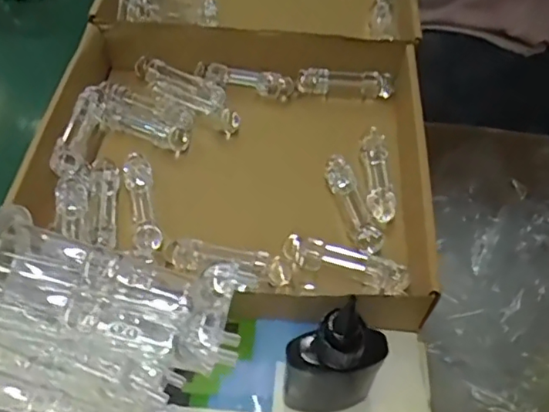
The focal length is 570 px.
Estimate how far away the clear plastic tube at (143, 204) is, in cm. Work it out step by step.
Edge pixels: (133, 152), (150, 253)
Physical size ≈ 8.4 cm
Apparent size = √((150 − 133)² + (253 − 152)²) = 102 px
Depth = focal length × physical size / apparent size = 570 × 8.4 / 102 = 46.9 cm
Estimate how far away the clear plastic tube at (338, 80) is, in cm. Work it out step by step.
Edge pixels: (296, 81), (393, 86)
Physical size ≈ 9.5 cm
Apparent size = √((393 − 296)² + (86 − 81)²) = 97 px
Depth = focal length × physical size / apparent size = 570 × 9.5 / 97 = 55.8 cm
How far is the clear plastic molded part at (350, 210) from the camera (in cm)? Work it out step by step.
Edge pixels: (329, 158), (375, 254)
Physical size ≈ 8.8 cm
Apparent size = √((375 − 329)² + (254 − 158)²) = 106 px
Depth = focal length × physical size / apparent size = 570 × 8.8 / 106 = 47.3 cm
